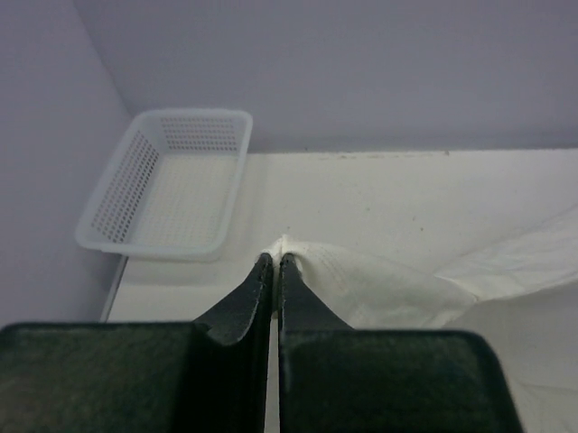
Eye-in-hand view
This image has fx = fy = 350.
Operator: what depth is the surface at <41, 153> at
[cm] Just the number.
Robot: 54
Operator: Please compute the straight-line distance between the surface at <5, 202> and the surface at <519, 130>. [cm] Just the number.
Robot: 95
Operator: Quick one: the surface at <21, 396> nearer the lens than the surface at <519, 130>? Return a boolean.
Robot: true
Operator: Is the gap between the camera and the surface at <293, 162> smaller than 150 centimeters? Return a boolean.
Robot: true
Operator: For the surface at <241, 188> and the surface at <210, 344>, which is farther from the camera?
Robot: surface at <241, 188>
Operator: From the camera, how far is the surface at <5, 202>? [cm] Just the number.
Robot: 48
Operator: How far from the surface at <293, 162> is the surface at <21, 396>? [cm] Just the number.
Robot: 78
